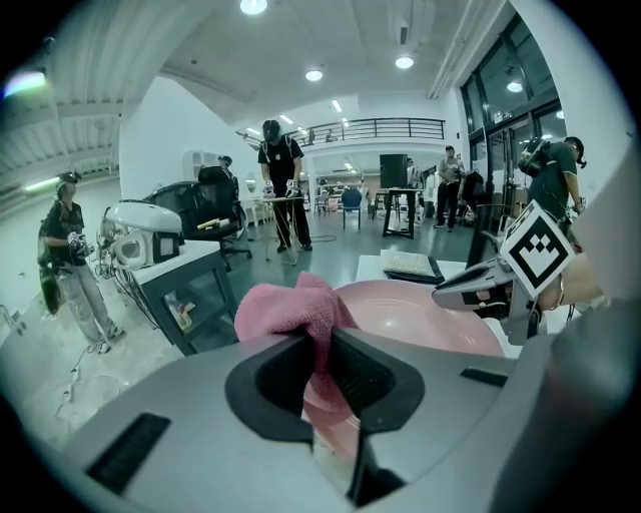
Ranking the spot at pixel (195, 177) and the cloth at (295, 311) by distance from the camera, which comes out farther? The spot at pixel (195, 177)
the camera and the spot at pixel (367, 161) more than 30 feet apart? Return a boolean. False
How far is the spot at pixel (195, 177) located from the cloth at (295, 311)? ~11.8 feet
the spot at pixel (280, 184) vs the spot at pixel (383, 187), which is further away The spot at pixel (383, 187)
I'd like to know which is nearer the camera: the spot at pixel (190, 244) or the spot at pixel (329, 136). The spot at pixel (190, 244)
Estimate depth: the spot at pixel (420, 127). ~13.0 feet
